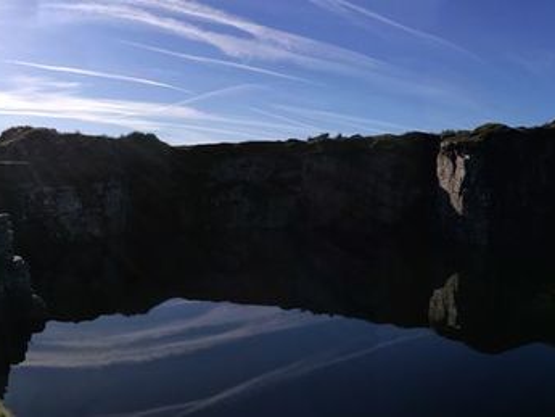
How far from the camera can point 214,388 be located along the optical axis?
39.4 m

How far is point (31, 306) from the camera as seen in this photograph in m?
53.2

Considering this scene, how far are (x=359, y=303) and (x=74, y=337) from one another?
74.2 ft

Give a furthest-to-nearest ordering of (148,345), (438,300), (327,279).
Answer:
(327,279), (438,300), (148,345)

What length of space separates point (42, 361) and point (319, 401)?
16285mm

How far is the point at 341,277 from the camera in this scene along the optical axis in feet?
240

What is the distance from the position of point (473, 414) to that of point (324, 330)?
59.8 feet

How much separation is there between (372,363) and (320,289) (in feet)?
78.0

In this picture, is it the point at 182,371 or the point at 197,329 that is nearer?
the point at 182,371

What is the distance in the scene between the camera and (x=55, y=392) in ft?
126

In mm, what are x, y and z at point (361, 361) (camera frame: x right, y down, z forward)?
(4812, 8725, 44513)

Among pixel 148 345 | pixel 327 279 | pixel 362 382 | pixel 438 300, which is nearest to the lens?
pixel 362 382

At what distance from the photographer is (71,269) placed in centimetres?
7385

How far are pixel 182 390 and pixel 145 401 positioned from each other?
7.91 feet

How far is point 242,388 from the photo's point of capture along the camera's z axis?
39.5 m

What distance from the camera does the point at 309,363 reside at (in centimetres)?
4409

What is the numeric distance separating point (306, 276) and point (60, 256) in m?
25.2

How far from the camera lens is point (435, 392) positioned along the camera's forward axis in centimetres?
3843

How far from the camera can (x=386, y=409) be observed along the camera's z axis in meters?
36.0

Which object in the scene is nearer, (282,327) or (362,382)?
(362,382)

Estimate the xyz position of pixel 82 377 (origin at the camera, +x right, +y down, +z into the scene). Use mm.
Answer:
(-10070, 8772, 40876)

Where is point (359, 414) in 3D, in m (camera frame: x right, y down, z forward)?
(3.76, 9.36, 35.44)

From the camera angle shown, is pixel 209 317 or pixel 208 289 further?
pixel 208 289
